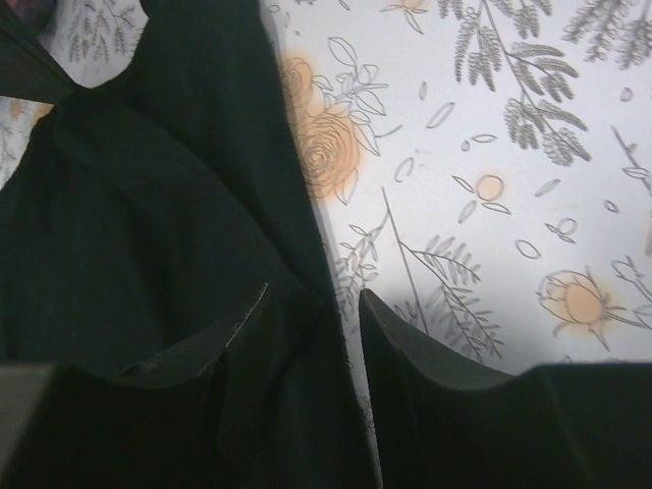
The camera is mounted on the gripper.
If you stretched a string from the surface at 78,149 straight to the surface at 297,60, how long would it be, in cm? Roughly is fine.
Straight line: 12 cm.

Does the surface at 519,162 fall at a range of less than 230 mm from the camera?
yes

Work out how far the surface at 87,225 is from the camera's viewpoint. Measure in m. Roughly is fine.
The surface at 87,225 sits about 0.27 m away.

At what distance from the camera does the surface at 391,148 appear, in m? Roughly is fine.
About 0.16 m from the camera.

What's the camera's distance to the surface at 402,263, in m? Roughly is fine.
The depth is 0.16 m.

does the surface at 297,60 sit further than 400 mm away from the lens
no

